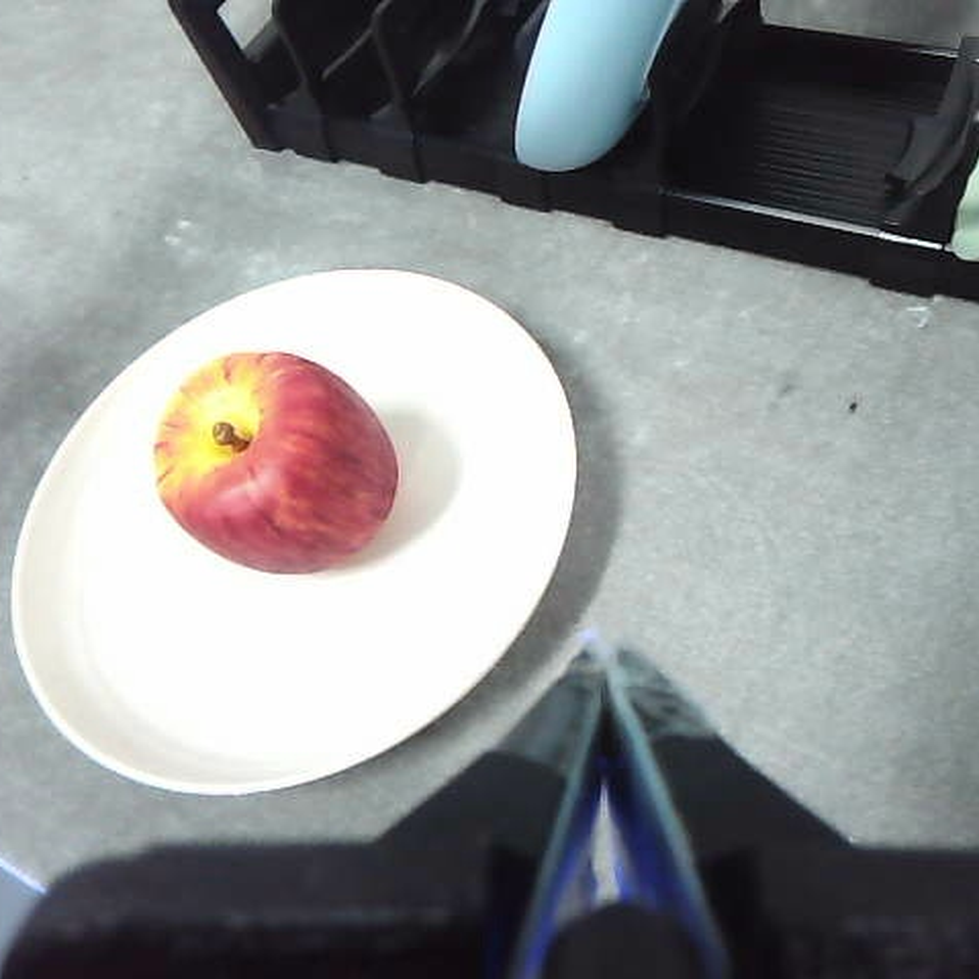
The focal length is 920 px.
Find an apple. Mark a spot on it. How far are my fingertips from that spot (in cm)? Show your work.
Where the fingertips would meet: at (606, 665), depth ≈ 13.4 cm
Apple: at (274, 460), depth ≈ 27.8 cm
Forward = object depth − fingertip depth = 27.8 − 13.4 = 14.4 cm
Right of the fingertips ≈ -10.0 cm
Down from the fingertips ≈ -3.4 cm
Distance = √(forward² + right² + down²) = √(14.4² + (-10.0)² + (-3.4)²) = 17.9 cm
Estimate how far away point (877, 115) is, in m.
0.392
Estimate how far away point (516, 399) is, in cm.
33.5
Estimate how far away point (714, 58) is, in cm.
39.4
